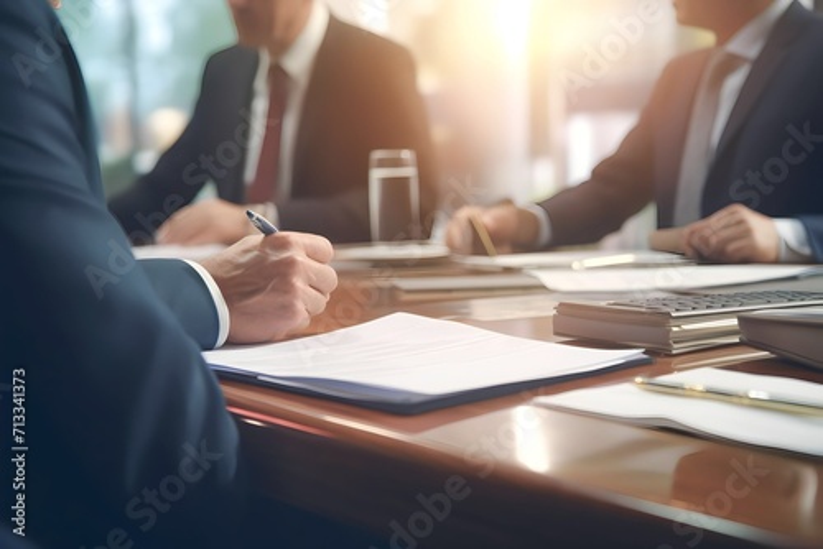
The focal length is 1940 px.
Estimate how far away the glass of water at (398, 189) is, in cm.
216.2
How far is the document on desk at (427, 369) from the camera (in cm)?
128.7
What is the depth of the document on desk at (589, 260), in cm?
193.7
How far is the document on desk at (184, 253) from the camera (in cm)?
210.1
